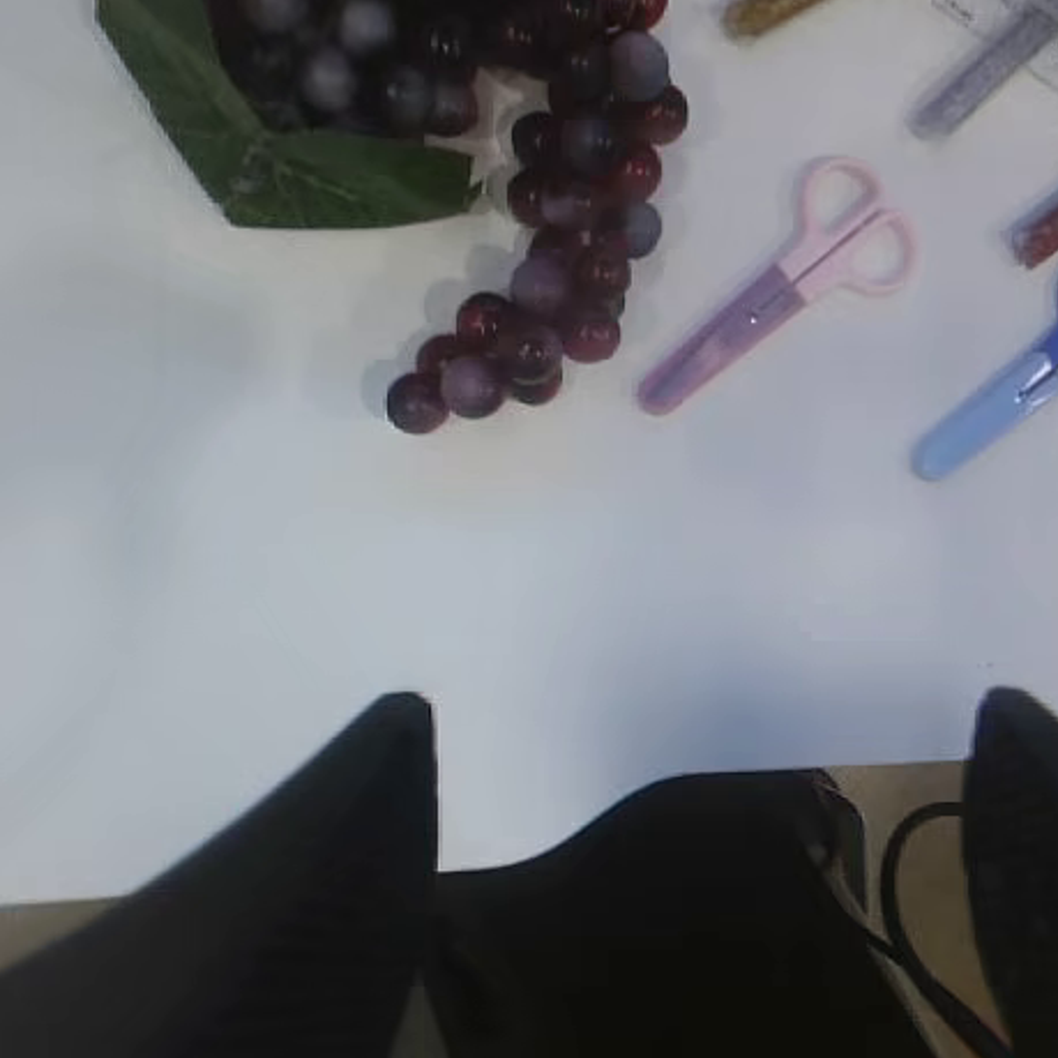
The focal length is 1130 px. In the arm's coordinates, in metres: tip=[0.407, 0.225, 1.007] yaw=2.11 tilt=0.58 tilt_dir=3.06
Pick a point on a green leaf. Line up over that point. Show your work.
Green leaf: at (305, 178)
Going straight down, the gripper lands at: (415, 639)
Error right in the picture ≈ -0.038 m
Error up in the picture ≈ 0.126 m
Picture right, in the arm's axes = (cos(yaw), sin(yaw)) = (cos(2.11), sin(2.11)) = (-0.513, 0.858)
Picture up, in the arm's axes = (-sin(yaw), cos(yaw)) = (-0.858, -0.513)
Move = error right × picture right + error up × picture up = -0.038 × (-0.513, 0.858) + 0.126 × (-0.858, -0.513) = (-0.089, -0.097) m
Goal = tip + move = (0.407, 0.225) + (-0.089, -0.097) = (0.318, 0.128) m
Distance to move = √((-0.089)² + (-0.097)²) = 0.132 m
Lined up to begin with (within 0.02 m)? 0.132 ≥ 0.02, so no
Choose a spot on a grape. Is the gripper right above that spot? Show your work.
Grape: at (413, 404)
Going straight down, the gripper lands at: (415, 639)
Error right in the picture ≈ -0.006 m
Error up in the picture ≈ 0.068 m
Picture right, in the arm's axes = (cos(yaw), sin(yaw)) = (cos(2.11), sin(2.11)) = (-0.513, 0.858)
Picture up, in the arm's axes = (-sin(yaw), cos(yaw)) = (-0.858, -0.513)
Move = error right × picture right + error up × picture up = -0.006 × (-0.513, 0.858) + 0.068 × (-0.858, -0.513) = (-0.055, -0.040) m
Goal = tip + move = (0.407, 0.225) + (-0.055, -0.040) = (0.352, 0.185) m
Distance to move = √((-0.055)² + (-0.040)²) = 0.068 m
Lined up (within 0.02 m)? 0.068 ≥ 0.02, so no
